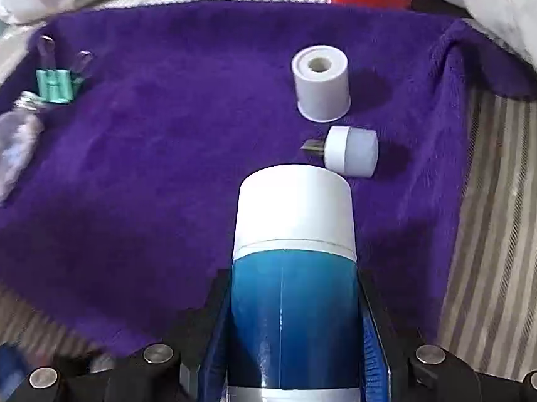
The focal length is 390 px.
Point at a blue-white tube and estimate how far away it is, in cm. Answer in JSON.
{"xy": [295, 354], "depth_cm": 8.4}
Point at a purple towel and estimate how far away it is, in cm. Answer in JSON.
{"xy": [114, 232], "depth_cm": 19.0}
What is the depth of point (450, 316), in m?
0.150
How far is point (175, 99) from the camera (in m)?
0.235
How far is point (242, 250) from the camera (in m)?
0.103
